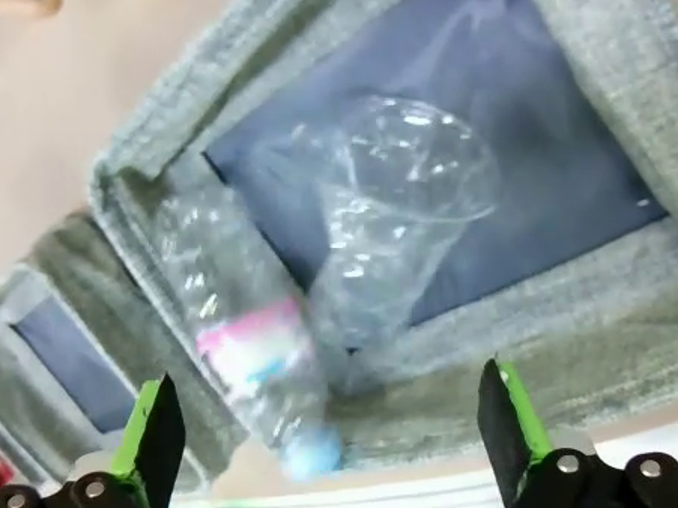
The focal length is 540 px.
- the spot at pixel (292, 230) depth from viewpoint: 32.5 centimeters
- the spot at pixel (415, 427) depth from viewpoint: 28.7 centimeters
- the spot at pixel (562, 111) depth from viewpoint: 23.7 centimeters
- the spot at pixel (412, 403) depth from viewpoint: 30.7 centimeters
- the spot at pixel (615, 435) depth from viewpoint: 31.8 centimeters
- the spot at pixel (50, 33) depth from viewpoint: 32.7 centimeters
